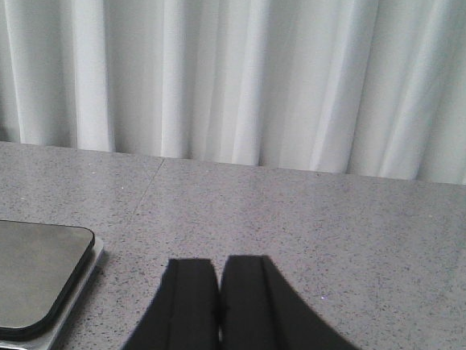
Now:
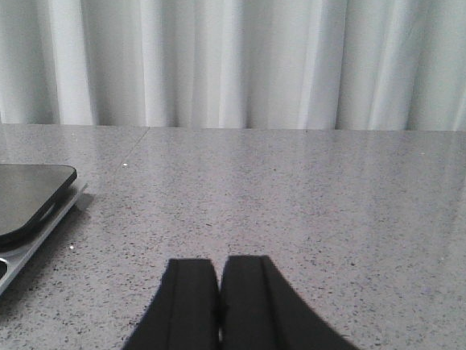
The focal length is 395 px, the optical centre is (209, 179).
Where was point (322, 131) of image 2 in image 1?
[333, 175]
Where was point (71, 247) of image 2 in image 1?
[87, 323]
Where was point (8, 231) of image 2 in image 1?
[32, 321]
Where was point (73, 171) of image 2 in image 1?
[92, 237]
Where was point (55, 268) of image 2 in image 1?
out of view
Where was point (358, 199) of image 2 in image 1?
[362, 277]
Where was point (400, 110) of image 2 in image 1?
[412, 160]
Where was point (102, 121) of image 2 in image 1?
[118, 145]
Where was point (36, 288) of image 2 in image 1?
out of view
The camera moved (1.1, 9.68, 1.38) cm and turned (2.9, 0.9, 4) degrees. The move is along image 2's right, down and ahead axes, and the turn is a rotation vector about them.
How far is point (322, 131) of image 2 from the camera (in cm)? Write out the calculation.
Match in image 1: (333, 175)
Lens distortion: small
With the camera's turn undone = (333, 175) rotated by (-2.9, -0.9, -4) degrees = (326, 187)
Parallax in y = 187 - 131 = 56 px
Pixels from centre = 187 - 179 = 8 px
Depth = (focal length * move down - pixels from centre * move ahead) / parallax = (395 * 9.68 - 8 * 1.38) / 56 = (3823.6 - 11.04) / 56 = 3812.56 / 56 = 68.1 cm
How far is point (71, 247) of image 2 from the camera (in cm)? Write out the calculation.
Match in image 1: (87, 323)
Lens distortion: small
With the camera's turn undone = (87, 323) rotated by (-2.9, -0.9, -4) degrees = (89, 356)
Parallax in y = 356 - 247 = 109 px
Pixels from centre = 356 - 179 = 177 px
Depth = (focal length * move down - pixels from centre * move ahead) / parallax = (395 * 9.68 - 177 * 1.38) / 109 = (3823.6 - 244.26) / 109 = 3579.34 / 109 = 32.8 cm
